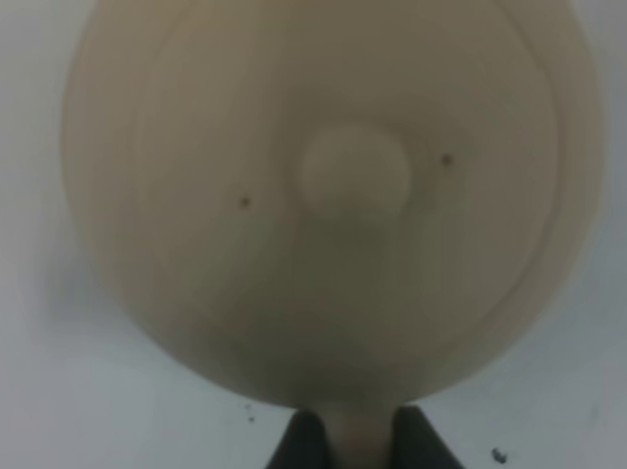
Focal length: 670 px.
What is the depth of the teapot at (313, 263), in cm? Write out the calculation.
Actual size ≈ 11.0 cm
Opposite edges: (94, 263), (573, 263)
Size in the image = 573 − 94 = 479 px
Depth = focal length × actual size ÷ size in the image = 670 × 11.0 ÷ 479 = 15.4 cm
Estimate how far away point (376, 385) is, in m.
0.157
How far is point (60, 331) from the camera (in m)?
0.156
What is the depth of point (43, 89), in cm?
14.6
